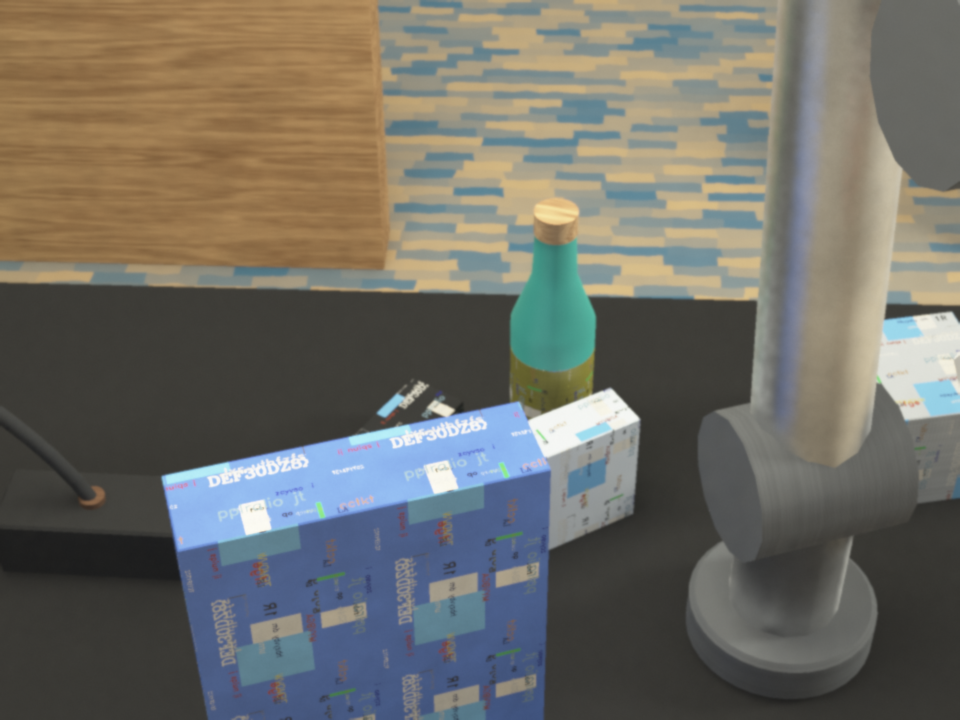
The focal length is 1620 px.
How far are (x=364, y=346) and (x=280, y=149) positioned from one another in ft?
3.476

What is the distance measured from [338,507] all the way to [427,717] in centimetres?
17.9

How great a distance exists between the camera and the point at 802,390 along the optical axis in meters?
0.933

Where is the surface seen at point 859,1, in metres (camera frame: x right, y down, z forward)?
(0.186, -0.176, 0.796)

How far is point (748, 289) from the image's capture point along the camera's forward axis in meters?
2.435

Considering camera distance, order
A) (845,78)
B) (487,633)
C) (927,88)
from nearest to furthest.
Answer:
(927,88)
(845,78)
(487,633)

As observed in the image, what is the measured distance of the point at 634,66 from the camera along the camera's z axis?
292.3 cm

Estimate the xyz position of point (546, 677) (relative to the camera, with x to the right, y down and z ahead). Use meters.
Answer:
(0.044, 0.211, 1.079)

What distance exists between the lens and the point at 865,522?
0.985 metres

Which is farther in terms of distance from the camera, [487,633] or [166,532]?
[166,532]

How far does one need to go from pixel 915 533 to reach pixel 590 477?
9.62 inches

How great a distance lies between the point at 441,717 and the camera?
2.981ft

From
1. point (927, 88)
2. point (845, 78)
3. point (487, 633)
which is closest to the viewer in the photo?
point (927, 88)

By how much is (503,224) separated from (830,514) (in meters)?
1.633

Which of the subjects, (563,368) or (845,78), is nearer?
(845,78)

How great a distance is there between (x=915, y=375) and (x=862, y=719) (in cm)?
26.0

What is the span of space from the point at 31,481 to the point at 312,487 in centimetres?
42.8

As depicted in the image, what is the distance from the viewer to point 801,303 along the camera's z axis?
0.902m

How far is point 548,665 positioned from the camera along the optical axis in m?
1.087

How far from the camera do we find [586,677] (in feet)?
3.540

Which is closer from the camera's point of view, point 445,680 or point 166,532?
point 445,680

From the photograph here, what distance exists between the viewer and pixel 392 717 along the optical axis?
89.6 cm

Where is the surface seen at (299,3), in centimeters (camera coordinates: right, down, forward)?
(-24.3, -47.9, 218.1)
